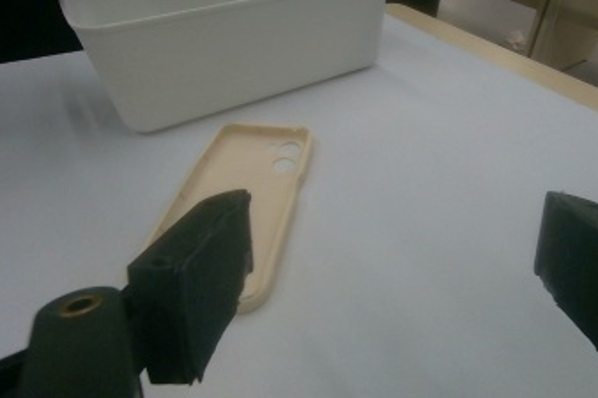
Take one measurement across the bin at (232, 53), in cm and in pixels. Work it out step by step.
Physical size: about 25.4 cm
Opposite edges: (93, 63), (380, 25)
Size in the image = sqrt((380 - 93)^2 + (63 - 25)^2) = 290 px
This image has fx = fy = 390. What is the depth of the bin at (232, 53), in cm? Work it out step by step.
Distance = focal length * physical size / size in the image = 390 * 25.4 / 290 = 34.2 cm
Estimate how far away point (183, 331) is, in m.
0.064
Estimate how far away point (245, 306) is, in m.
0.205
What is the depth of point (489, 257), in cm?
24.0
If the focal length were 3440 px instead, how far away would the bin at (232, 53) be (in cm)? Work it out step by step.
Distance = focal length * physical size / size in the image = 3440 * 25.4 / 290 = 301.3 cm
